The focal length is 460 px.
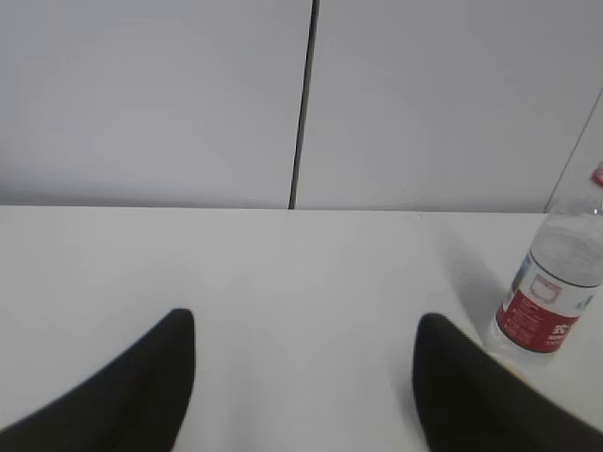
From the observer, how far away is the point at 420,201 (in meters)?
0.67

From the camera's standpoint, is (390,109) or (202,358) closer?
(202,358)

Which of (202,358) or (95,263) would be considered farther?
(95,263)

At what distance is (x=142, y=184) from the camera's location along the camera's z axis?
605 millimetres

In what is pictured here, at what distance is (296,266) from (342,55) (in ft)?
0.82

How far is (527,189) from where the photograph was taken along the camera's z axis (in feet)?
2.23

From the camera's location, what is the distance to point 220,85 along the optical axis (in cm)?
53.7

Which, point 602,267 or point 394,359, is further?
point 394,359

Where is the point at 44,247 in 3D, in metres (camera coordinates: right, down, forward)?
(-0.287, 0.041, 0.523)

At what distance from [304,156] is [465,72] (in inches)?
8.64

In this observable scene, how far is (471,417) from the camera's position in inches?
3.43

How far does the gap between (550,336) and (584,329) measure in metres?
0.12

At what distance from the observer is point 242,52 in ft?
1.70

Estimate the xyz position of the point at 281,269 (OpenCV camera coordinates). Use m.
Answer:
(-0.023, 0.068, 0.534)

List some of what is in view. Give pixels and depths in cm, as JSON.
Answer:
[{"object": "bottle", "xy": [556, 282], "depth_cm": 39.0}]

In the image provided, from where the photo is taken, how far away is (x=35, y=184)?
0.59 m

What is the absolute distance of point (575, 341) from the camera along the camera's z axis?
489mm

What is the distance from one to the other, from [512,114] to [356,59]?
225 mm
